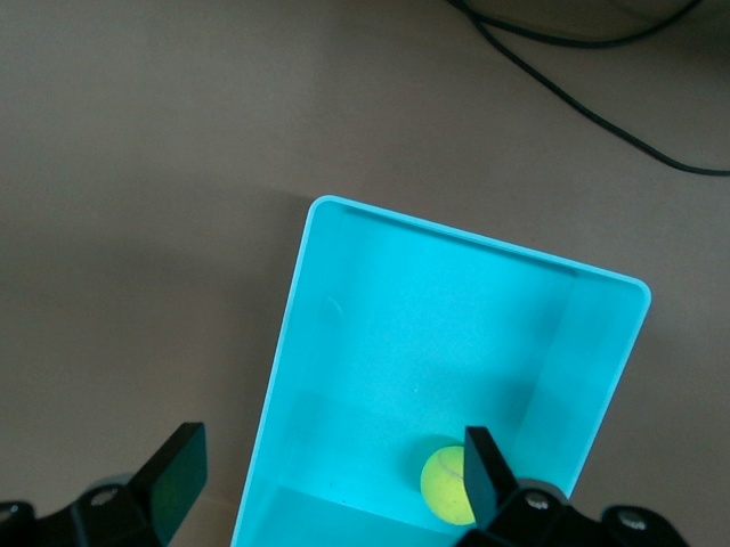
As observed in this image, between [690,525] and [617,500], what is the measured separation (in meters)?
0.07

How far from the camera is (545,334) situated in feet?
1.32

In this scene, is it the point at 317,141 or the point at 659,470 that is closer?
the point at 317,141

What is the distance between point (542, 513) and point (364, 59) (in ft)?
1.18

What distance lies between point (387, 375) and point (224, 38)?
33.4 centimetres

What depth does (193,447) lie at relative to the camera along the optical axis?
14.0 cm

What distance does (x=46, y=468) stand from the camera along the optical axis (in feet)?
1.56

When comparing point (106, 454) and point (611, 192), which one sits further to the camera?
point (106, 454)

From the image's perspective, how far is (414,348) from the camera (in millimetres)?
416

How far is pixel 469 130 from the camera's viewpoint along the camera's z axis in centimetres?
37.3

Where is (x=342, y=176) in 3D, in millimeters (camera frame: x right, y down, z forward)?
(-22, -87, 388)

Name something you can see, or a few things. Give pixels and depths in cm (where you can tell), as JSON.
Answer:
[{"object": "black cable", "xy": [573, 103]}, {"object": "tennis ball", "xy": [444, 486], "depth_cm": 38.4}]

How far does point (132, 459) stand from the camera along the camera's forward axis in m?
0.46

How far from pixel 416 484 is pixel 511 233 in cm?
26.7

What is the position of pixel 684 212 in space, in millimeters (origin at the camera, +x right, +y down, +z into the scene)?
(270, -53, 372)

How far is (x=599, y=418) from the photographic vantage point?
1.012ft

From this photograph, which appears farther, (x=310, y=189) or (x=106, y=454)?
(x=106, y=454)

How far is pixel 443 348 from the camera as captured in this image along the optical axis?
1.356ft
